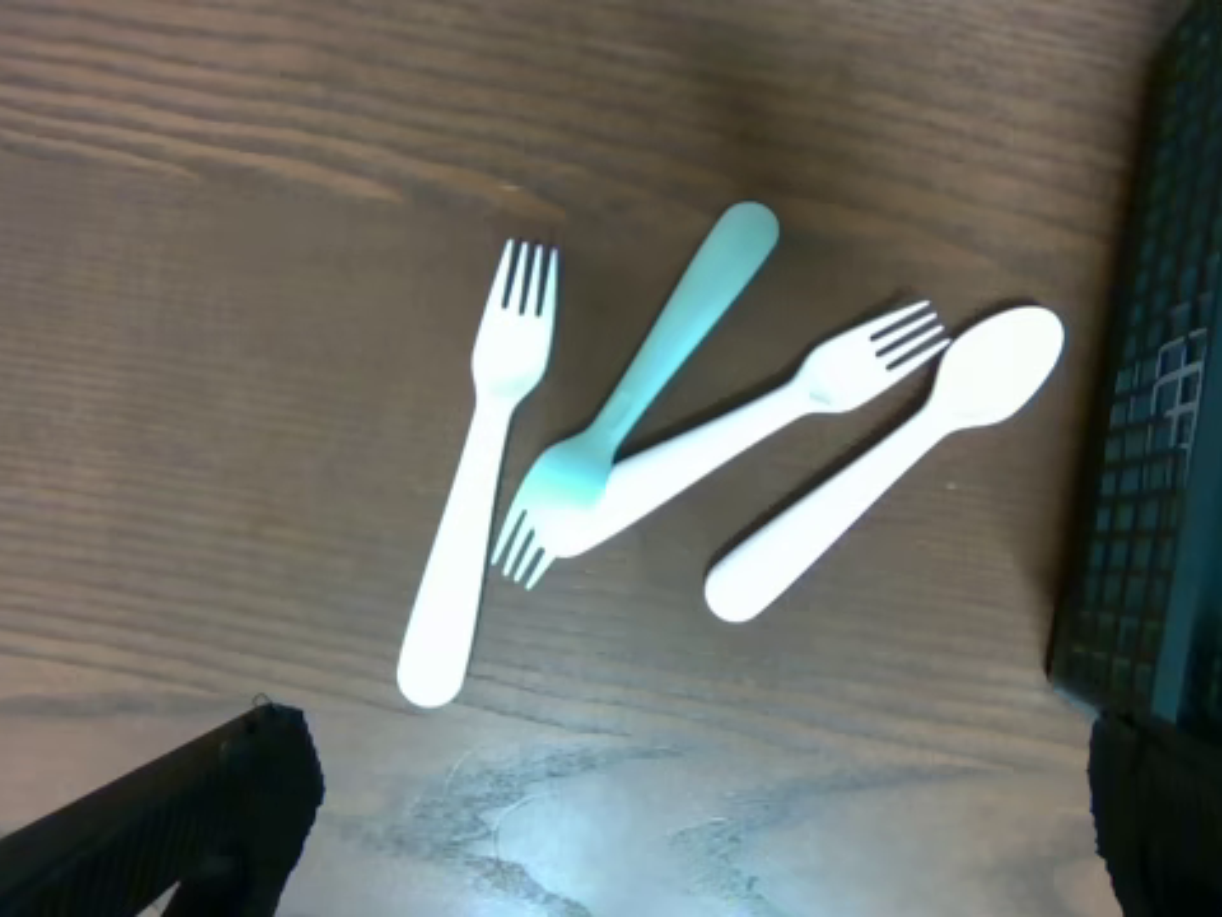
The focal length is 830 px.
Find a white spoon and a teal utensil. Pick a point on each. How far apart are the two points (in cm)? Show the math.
White spoon: pixel (1001, 357), depth ≈ 30.0 cm
Teal utensil: pixel (566, 482), depth ≈ 28.5 cm
Offset in the image plane ≈ 16.2 cm
Depth offset = 30.0 - 28.5 = 1.5 cm
Distance = √(offset in the image plane² + depth offset²) = √(16.2² + 1.5²) = 16.3 cm
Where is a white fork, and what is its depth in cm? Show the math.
Pixel: (520, 309)
Edges: (418, 705), (540, 245)
Apparent span = √((540 - 418)² + (705 - 245)²) = 476 px
Actual span ≈ 16.7 cm
Distance = focal length · actual span / apparent span = 830 · 16.7 / 476 = 29.1 cm
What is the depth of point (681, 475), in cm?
29.0
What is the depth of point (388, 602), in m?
0.285
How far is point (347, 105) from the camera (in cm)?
30.1
